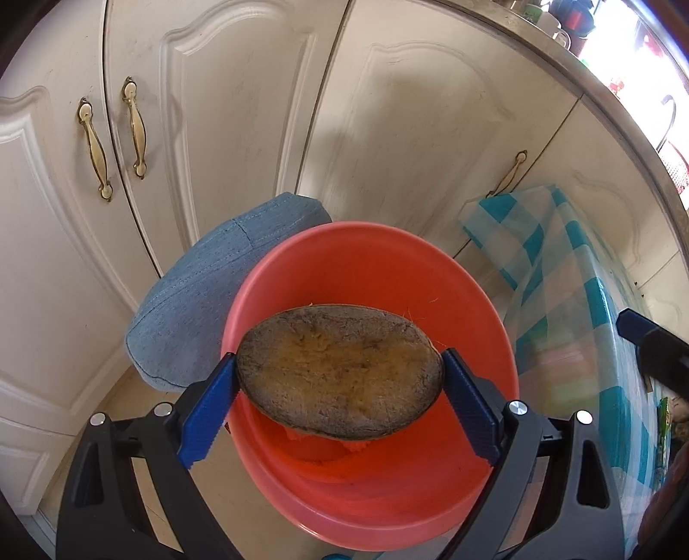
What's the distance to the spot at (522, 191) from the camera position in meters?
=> around 0.359 m
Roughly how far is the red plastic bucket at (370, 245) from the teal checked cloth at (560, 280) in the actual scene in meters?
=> around 0.212 m
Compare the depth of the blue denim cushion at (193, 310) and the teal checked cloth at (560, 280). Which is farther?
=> the teal checked cloth
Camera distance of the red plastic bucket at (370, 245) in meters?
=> around 0.210 m
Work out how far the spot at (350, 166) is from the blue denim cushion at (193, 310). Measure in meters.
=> around 0.471 m
